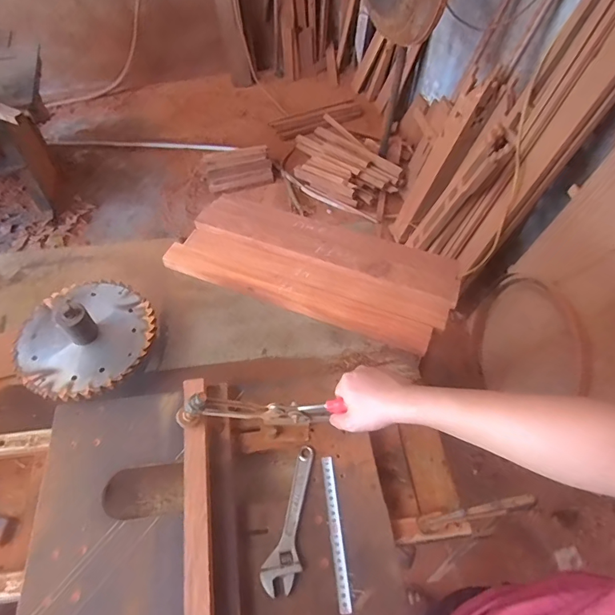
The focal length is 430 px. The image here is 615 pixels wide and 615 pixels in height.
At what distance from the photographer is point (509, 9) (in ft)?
5.847

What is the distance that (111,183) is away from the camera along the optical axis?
2.410 m

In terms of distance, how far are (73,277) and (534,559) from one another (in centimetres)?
156.5

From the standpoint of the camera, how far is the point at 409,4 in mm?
1653

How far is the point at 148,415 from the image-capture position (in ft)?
2.332

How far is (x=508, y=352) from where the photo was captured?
5.184 ft

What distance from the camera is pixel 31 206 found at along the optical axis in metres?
2.306

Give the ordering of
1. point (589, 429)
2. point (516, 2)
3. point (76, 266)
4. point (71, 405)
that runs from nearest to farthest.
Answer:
point (589, 429) < point (71, 405) < point (76, 266) < point (516, 2)

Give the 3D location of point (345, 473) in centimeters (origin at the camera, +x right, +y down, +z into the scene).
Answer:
(5.6, 25.3, 65.9)

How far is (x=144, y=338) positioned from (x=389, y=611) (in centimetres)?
55.7

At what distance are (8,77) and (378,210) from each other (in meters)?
1.647

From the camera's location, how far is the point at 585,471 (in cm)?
42.6

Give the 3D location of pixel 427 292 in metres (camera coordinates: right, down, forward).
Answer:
(0.237, -0.029, 0.870)

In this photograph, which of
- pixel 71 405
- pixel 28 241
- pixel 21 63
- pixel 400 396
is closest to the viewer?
pixel 400 396

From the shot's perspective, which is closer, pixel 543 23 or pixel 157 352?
pixel 157 352

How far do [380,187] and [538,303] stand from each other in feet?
3.617

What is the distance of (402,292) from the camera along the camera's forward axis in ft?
2.885

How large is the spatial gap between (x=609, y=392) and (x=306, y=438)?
959 millimetres

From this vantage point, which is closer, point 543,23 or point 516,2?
point 543,23

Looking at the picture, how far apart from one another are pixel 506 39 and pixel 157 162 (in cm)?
183.3

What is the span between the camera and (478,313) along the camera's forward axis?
174.0 cm

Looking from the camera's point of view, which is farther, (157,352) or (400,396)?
(157,352)

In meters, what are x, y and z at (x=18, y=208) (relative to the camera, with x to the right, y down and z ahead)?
(-1.569, -0.534, 2.308)
